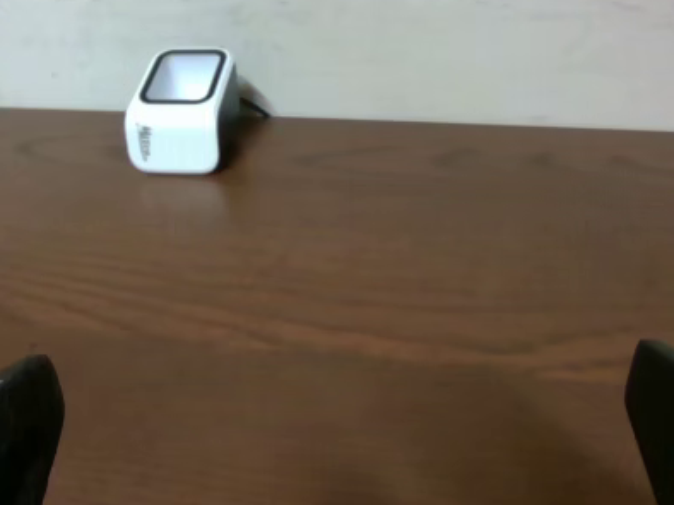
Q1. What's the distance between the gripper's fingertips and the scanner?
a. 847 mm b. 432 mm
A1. b. 432 mm

